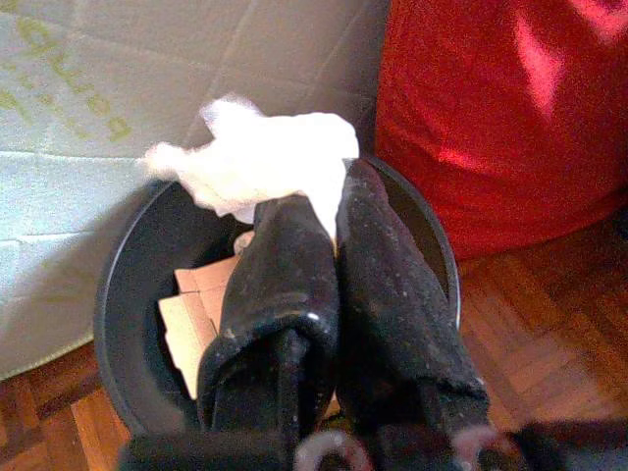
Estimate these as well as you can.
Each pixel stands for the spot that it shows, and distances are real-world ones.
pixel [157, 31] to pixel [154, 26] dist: 0.5 cm.
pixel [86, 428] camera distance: 60.2 cm.
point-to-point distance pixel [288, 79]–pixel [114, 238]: 25.2 cm.
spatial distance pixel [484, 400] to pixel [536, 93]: 28.7 cm.
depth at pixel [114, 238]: 43.3 cm.
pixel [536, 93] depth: 29.0 cm.
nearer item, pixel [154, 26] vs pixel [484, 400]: Pixel [484, 400].
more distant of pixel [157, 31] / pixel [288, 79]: Pixel [288, 79].
